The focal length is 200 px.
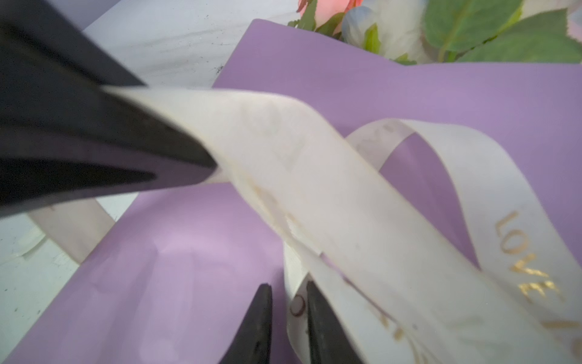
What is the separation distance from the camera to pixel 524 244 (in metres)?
0.073

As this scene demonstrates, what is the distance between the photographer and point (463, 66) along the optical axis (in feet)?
0.329

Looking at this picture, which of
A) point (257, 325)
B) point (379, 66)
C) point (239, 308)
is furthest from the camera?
point (379, 66)

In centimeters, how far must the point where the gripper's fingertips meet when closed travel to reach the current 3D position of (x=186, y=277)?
4.9

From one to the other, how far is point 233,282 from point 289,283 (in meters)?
0.028

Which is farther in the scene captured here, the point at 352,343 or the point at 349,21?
the point at 349,21

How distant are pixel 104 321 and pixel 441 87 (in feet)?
0.647

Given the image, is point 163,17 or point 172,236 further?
point 163,17

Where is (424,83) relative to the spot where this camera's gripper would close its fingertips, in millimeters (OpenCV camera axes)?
(71, -95, 10)

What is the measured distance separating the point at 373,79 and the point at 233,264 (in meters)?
0.118

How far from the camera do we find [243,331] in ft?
0.217

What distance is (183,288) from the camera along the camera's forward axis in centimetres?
9.9

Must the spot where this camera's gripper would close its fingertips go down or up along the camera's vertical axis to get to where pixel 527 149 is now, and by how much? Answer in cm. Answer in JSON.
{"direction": "up", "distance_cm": 6.1}

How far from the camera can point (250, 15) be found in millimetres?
281

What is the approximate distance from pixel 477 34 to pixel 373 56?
51 millimetres

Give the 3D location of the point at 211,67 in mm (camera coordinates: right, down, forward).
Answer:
(-90, -121, 244)

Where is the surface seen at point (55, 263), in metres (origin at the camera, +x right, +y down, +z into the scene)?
(-0.186, 0.066, 0.164)

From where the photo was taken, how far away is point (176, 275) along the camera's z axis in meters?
0.102

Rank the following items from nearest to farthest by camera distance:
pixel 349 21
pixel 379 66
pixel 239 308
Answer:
1. pixel 239 308
2. pixel 379 66
3. pixel 349 21

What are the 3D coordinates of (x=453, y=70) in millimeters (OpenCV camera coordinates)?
(83, -49, 101)

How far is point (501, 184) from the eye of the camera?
2.96 inches

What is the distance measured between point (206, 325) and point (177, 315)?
0.051ft

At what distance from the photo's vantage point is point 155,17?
0.351m

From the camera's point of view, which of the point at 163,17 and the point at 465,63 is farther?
the point at 163,17

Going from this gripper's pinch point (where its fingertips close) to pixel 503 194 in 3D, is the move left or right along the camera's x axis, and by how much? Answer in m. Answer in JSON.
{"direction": "right", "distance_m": 0.080}

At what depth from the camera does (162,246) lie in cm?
10.9

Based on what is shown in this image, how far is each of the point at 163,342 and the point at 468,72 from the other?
18.6 cm
